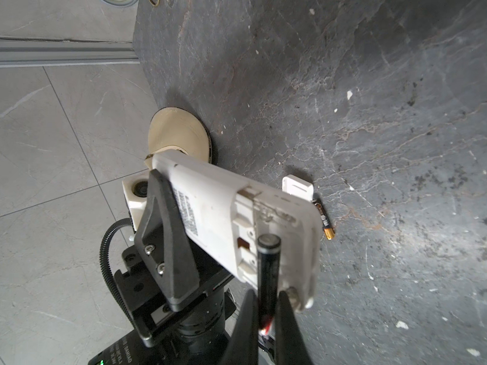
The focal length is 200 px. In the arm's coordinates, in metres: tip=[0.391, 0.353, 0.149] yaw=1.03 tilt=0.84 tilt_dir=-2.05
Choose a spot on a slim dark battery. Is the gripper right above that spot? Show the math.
Slim dark battery: at (268, 269)
Spot straight below the gripper: (384, 191)
Error right in the picture ≈ 0.003 m
Error up in the picture ≈ 0.025 m, after correcting for the viewing angle (in raw pixels, the point is below the landing spot)
Picture right, in the arm's axes = (cos(yaw), sin(yaw)) = (cos(1.03), sin(1.03)) = (0.515, 0.857)
Picture up, in the arm's axes = (-sin(yaw), cos(yaw)) = (-0.857, 0.515)
Move = error right × picture right + error up × picture up = 0.003 × (0.515, 0.857) + 0.025 × (-0.857, 0.515) = (-0.020, 0.015) m
Target = tip + move = (0.391, 0.353) + (-0.020, 0.015) = (0.371, 0.368) m
Distance to move = √((-0.020)² + 0.015²) = 0.025 m
Lined up (within 0.02 m)? 0.025 ≥ 0.02, so no
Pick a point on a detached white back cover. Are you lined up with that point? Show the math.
Detached white back cover: at (297, 188)
Spot straight below the gripper: (384, 191)
Error right in the picture ≈ -0.086 m
Error up in the picture ≈ -0.030 m
Picture right, in the arm's axes = (cos(yaw), sin(yaw)) = (cos(1.03), sin(1.03)) = (0.515, 0.857)
Picture up, in the arm's axes = (-sin(yaw), cos(yaw)) = (-0.857, 0.515)
Move = error right × picture right + error up × picture up = -0.086 × (0.515, 0.857) + (-0.030) × (-0.857, 0.515) = (-0.019, -0.089) m
Target = tip + move = (0.391, 0.353) + (-0.019, -0.089) = (0.372, 0.264) m
Distance to move = √((-0.019)² + (-0.089)²) = 0.091 m
Lined up (within 0.02 m)? 0.091 ≥ 0.02, so no
